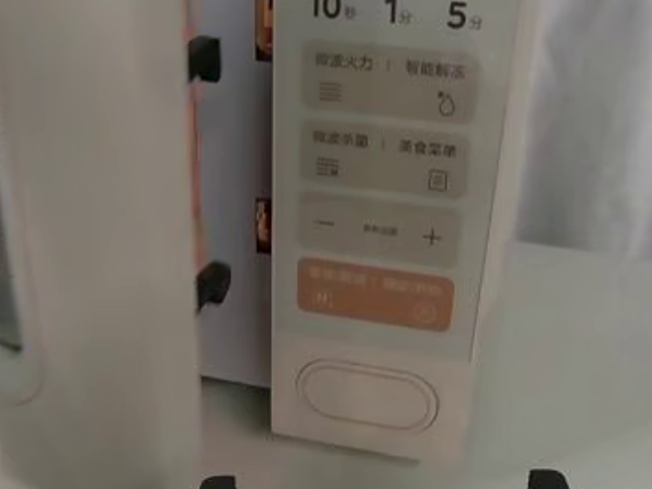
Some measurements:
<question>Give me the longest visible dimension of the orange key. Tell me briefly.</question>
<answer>At its longest, the orange key measures roughly 5.9 cm.</answer>
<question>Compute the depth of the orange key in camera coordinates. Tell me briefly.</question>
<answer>The distance between the lens and the orange key is 27.1 cm.</answer>
